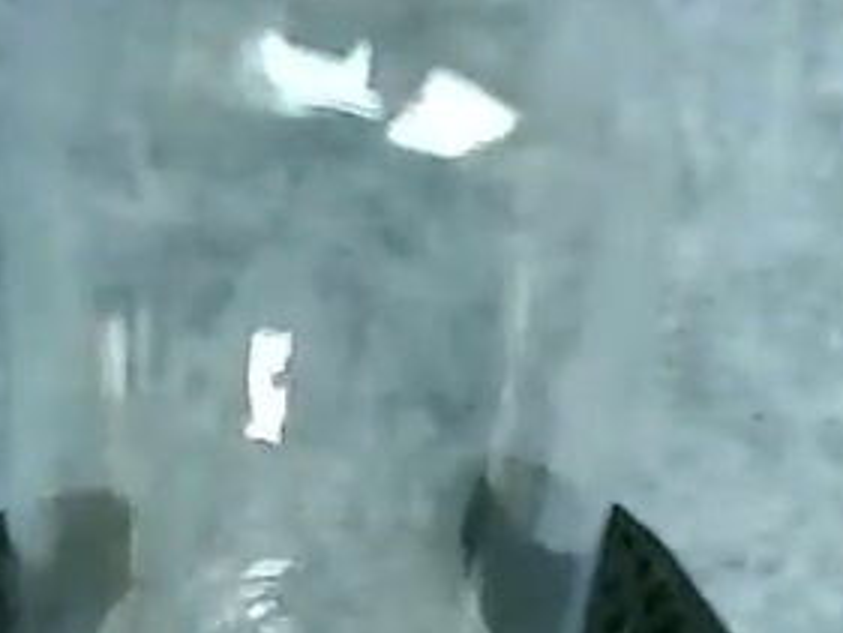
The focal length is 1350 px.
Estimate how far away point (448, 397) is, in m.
0.107
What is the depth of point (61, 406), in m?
0.111
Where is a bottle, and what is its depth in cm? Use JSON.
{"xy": [334, 127], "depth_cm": 9.8}
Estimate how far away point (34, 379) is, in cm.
11.2
